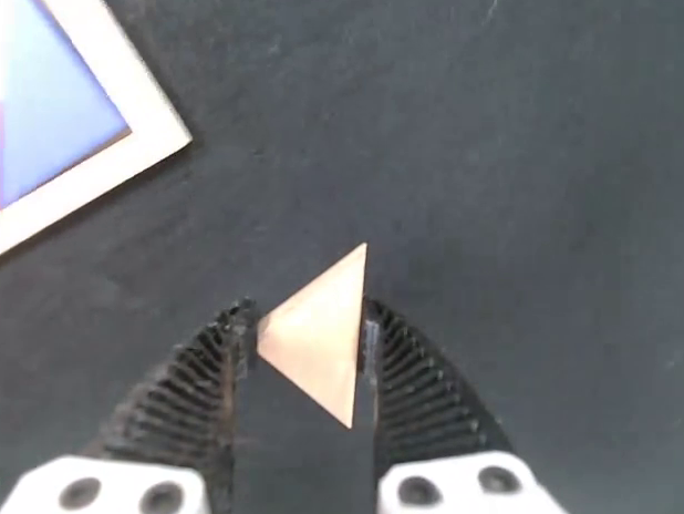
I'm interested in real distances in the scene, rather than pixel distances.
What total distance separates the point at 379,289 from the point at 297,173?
0.057 m

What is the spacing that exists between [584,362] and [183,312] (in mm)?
176

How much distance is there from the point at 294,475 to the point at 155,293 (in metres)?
0.105

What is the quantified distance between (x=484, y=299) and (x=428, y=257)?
0.105 ft

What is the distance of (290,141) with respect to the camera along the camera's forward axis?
0.170 m

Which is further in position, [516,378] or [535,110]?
[516,378]

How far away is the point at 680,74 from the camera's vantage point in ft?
0.614

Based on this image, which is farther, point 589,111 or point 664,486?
point 664,486

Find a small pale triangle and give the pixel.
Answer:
(314, 335)

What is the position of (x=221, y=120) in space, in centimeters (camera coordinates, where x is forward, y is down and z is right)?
(16.3, -4.5, -3.9)

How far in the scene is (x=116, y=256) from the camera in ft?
0.568

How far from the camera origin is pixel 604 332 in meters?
0.227

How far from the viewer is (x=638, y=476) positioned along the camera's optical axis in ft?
0.878

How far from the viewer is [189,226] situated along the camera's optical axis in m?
0.174

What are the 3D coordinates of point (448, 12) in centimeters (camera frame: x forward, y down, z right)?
(16.4, -8.0, 3.5)

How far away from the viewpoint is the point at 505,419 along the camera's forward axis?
235 mm

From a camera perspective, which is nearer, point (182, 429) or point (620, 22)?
point (182, 429)

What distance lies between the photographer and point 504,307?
21.1 cm
